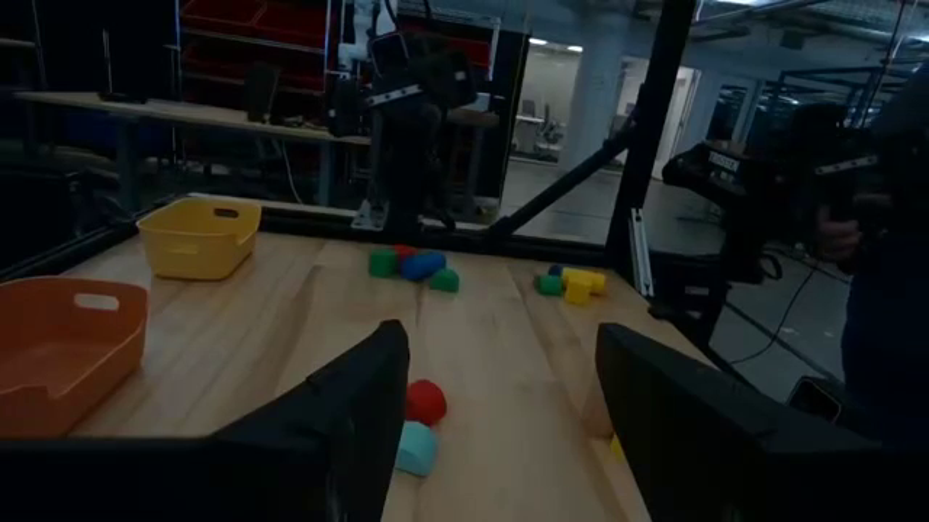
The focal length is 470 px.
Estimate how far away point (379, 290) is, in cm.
58.1
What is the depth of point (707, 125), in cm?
394.6
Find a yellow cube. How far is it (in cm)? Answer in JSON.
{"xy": [578, 283], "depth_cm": 64.7}
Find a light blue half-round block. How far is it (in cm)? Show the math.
Location: (417, 437)
Endpoints: (412, 473), (422, 426)
Size in pixels = sqrt((422 - 412)^2 + (473 - 426)^2) = 48 px
True size: about 3.1 cm
Distance from the camera = focal length * true size / size in pixels = 470 * 3.1 / 48 = 30.4 cm
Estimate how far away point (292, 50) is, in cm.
335.6
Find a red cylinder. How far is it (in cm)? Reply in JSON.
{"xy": [427, 406], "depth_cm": 36.2}
